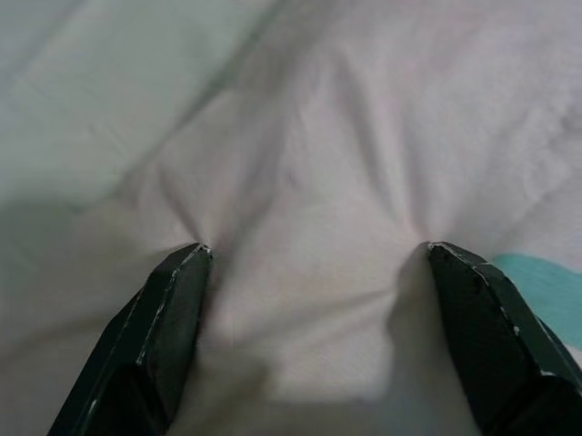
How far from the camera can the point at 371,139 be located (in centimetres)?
11.0

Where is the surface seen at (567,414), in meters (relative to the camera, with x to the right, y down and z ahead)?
(0.049, 0.035, 0.066)

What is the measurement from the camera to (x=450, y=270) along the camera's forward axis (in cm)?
9.2

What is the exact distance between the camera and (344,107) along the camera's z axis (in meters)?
0.11

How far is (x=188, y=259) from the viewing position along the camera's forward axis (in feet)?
0.29

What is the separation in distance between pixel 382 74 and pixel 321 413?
101 mm

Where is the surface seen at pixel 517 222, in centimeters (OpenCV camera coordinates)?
(6.6, 0.2, 10.8)

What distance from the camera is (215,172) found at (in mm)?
114

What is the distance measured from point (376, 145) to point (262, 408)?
7.8cm

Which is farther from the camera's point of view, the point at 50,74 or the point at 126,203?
the point at 50,74

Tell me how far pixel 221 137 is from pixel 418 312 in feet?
0.26

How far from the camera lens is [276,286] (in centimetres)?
9.4

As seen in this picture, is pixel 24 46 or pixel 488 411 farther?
pixel 24 46

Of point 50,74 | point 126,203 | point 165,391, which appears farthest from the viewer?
point 50,74

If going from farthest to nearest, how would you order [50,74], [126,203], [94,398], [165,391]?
[50,74]
[126,203]
[165,391]
[94,398]

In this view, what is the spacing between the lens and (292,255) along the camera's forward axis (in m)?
0.10

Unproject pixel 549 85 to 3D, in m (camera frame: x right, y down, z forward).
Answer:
(0.081, -0.042, 0.116)

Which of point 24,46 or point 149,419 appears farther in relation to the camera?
point 24,46

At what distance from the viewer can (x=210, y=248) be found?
102 mm

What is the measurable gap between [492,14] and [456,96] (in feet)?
0.13

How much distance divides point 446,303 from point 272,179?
5.7 cm

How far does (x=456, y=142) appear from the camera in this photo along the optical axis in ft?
0.38
